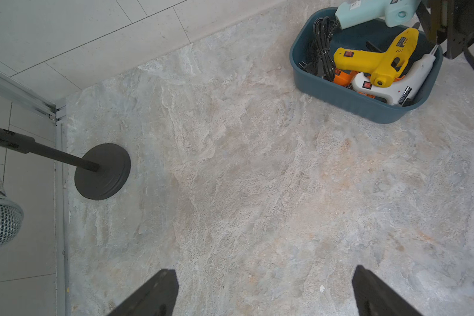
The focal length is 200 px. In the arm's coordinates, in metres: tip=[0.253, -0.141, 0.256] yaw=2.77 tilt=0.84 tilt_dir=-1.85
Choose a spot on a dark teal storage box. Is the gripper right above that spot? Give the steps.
Dark teal storage box: pixel (353, 100)
Where the gripper would land: (280, 253)
Gap right in the image ~ 0.138 m
Gap up in the image ~ 0.240 m
Image right, in the arm's axes = (cos(yaw), sin(yaw)) = (cos(2.77), sin(2.77)) = (-0.932, 0.363)
Image up, in the arm's axes = (-sin(yaw), cos(yaw)) = (-0.363, -0.932)
Move = gap right * image right + gap up * image up = 0.138 * (-0.932, 0.363) + 0.240 * (-0.363, -0.932) = (-0.216, -0.174) m
Target = tip + move = (0.253, -0.141) + (-0.216, -0.174) = (0.037, -0.315) m
Distance to move = sqrt((-0.216)**2 + (-0.174)**2) = 0.277 m
Lined up (within 0.02 m)? 0.277 >= 0.02, so no
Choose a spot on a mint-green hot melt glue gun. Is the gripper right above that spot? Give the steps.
Mint-green hot melt glue gun: pixel (373, 6)
Where the gripper would land: (280, 253)
Gap right in the image ~ 0.169 m
Gap up in the image ~ 0.360 m
Image right, in the arm's axes = (cos(yaw), sin(yaw)) = (cos(2.77), sin(2.77)) = (-0.932, 0.363)
Image up, in the arm's axes = (-sin(yaw), cos(yaw)) = (-0.363, -0.932)
Move = gap right * image right + gap up * image up = 0.169 * (-0.932, 0.363) + 0.360 * (-0.363, -0.932) = (-0.288, -0.274) m
Target = tip + move = (0.253, -0.141) + (-0.288, -0.274) = (-0.035, -0.415) m
Distance to move = sqrt((-0.288)**2 + (-0.274)**2) = 0.398 m
Lined up (within 0.02 m)? 0.398 >= 0.02, so no
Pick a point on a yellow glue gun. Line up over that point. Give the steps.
Yellow glue gun: pixel (387, 57)
Where the gripper would land: (280, 253)
Gap right in the image ~ 0.196 m
Gap up in the image ~ 0.299 m
Image right, in the arm's axes = (cos(yaw), sin(yaw)) = (cos(2.77), sin(2.77)) = (-0.932, 0.363)
Image up, in the arm's axes = (-sin(yaw), cos(yaw)) = (-0.363, -0.932)
Move = gap right * image right + gap up * image up = 0.196 * (-0.932, 0.363) + 0.299 * (-0.363, -0.932) = (-0.291, -0.208) m
Target = tip + move = (0.253, -0.141) + (-0.291, -0.208) = (-0.038, -0.349) m
Distance to move = sqrt((-0.291)**2 + (-0.208)**2) = 0.358 m
Lined up already (within 0.02 m)? 0.358 >= 0.02, so no
